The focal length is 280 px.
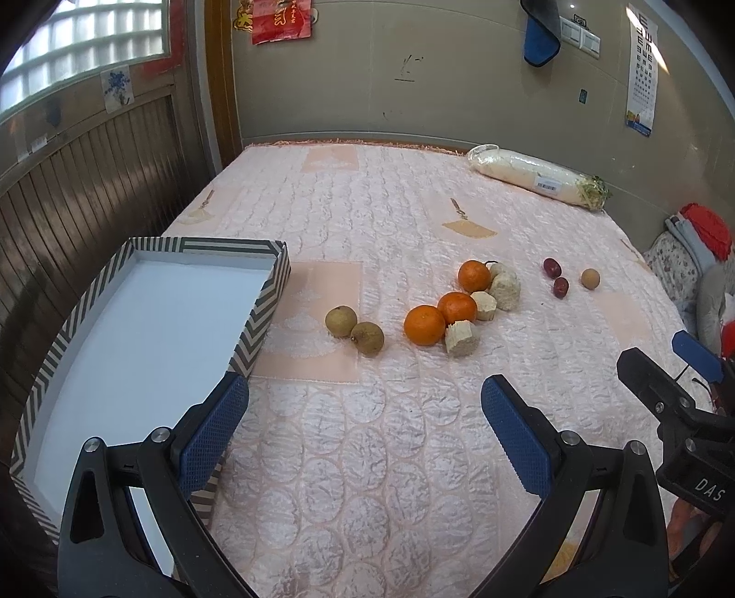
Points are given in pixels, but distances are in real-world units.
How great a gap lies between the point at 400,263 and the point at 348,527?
0.24m

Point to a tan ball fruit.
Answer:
(590, 278)

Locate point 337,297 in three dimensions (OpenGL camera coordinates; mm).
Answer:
(-24, 3, -254)

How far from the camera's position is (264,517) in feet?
0.42

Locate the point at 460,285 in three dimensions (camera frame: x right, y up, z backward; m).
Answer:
(0.095, 0.015, -0.265)

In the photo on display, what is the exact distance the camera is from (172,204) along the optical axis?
504 mm

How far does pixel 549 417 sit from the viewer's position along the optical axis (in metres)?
0.18

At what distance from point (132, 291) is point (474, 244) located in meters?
0.41

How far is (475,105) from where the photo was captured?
1.970ft

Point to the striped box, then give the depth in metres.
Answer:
(261,303), 0.205 metres

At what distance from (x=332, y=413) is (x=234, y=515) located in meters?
0.10

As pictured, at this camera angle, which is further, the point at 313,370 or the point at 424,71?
the point at 424,71

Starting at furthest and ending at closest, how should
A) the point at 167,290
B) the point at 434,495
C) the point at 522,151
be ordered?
the point at 522,151
the point at 167,290
the point at 434,495

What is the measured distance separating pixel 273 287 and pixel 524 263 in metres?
0.29

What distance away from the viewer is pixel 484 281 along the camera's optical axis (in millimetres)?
251

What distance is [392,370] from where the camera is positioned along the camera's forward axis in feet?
0.68

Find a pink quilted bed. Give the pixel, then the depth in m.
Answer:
(367, 436), 0.172 m

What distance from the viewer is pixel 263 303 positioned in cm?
21.0

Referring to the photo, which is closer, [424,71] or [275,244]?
[275,244]

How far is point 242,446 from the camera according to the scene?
16.0 centimetres

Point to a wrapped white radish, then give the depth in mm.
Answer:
(537, 178), 429 mm
